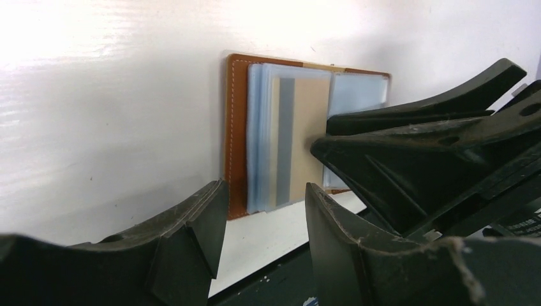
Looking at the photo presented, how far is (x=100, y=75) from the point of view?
0.128 m

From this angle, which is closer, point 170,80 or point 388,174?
point 170,80

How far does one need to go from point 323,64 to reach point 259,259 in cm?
15.6

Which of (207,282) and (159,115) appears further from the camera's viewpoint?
(159,115)

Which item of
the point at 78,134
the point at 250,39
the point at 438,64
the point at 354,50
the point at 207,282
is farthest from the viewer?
the point at 438,64

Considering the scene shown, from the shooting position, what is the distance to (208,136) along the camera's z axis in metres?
0.166

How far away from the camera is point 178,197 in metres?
0.164

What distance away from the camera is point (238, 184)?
17.9cm

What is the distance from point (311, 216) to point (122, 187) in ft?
0.327

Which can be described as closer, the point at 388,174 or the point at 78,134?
the point at 78,134

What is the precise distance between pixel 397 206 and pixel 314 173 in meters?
0.063

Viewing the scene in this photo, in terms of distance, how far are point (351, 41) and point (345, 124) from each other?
2.72 inches

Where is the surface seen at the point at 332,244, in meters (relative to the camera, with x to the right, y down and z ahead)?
(0.016, 0.024, 0.075)

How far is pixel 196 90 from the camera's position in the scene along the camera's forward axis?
15.6 centimetres

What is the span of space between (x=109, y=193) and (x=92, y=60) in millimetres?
65

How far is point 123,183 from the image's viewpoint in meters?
0.144

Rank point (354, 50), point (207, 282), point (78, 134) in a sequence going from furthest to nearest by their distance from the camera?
point (354, 50), point (78, 134), point (207, 282)

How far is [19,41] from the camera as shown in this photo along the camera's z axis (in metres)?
0.110

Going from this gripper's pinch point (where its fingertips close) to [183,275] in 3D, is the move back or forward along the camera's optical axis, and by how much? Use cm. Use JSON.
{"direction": "back", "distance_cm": 6.9}

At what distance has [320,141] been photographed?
0.621 ft

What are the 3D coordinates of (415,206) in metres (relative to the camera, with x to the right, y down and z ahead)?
(0.085, 0.030, 0.166)

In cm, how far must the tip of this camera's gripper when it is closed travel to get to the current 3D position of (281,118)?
5.2

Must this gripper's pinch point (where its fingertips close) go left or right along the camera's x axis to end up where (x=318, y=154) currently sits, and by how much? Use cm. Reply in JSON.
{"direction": "right", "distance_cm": 3.6}

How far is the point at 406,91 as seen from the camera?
0.278 m

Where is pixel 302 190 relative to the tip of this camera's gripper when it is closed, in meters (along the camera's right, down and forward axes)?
(0.026, 0.009, 0.060)

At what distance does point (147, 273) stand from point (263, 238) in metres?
0.157

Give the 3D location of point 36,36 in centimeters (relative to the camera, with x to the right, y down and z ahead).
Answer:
(-9.8, -4.9, 11.3)
